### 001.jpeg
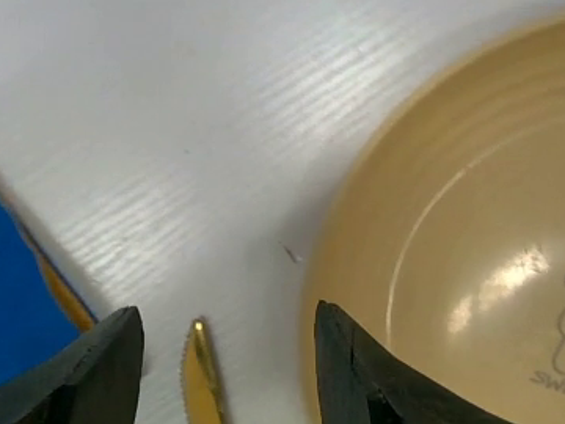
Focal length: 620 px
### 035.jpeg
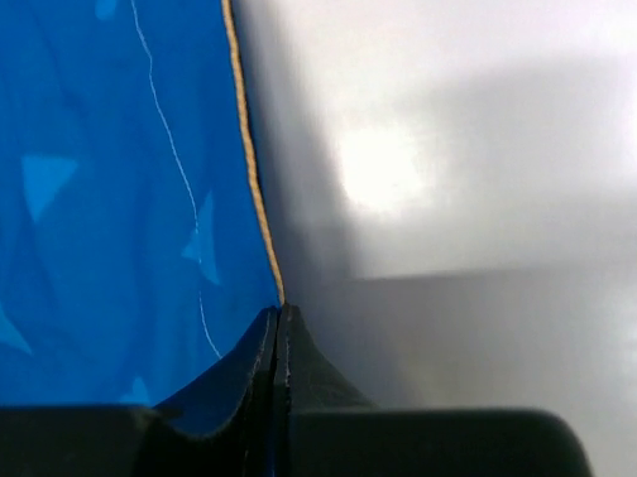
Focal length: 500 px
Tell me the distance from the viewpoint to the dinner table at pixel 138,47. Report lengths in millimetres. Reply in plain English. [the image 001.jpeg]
Looks like 216 mm.
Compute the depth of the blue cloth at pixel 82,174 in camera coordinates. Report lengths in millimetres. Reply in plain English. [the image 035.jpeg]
Approximately 200 mm.
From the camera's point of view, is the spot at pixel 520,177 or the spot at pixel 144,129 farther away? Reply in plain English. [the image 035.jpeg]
the spot at pixel 144,129
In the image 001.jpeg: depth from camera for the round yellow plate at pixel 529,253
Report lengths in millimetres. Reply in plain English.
Roughly 213 mm from the viewpoint.
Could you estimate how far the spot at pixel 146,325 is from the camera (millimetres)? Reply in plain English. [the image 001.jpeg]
The depth is 221 mm.
